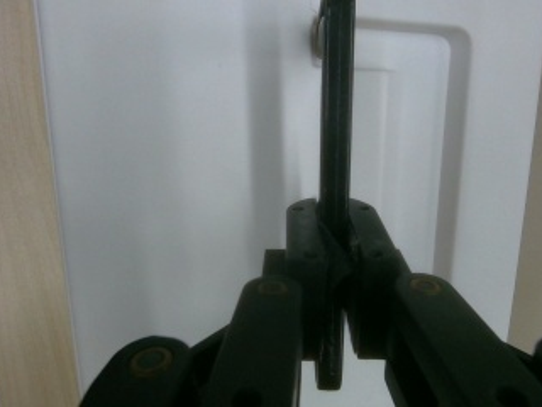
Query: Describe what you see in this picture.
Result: A black two-fingered gripper is in front of a white panel with a recessed, rounded-corner shape, and a long dark bar runs down between the fingers.
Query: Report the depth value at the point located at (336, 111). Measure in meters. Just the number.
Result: 0.091
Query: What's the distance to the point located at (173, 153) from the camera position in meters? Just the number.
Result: 0.213
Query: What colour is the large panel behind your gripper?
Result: White
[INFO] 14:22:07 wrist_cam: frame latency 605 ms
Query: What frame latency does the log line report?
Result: 605 ms
